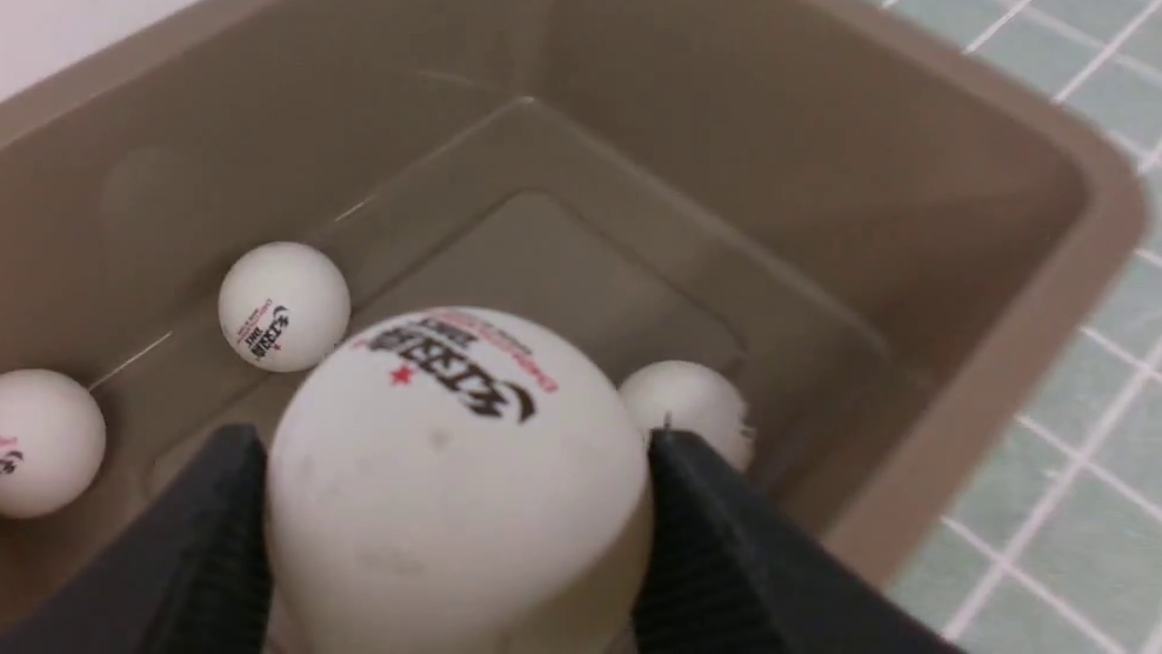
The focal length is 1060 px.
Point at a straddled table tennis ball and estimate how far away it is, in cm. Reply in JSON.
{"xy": [461, 505], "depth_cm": 9.3}
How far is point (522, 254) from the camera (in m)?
0.381
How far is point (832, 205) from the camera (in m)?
0.351
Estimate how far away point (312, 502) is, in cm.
9.7
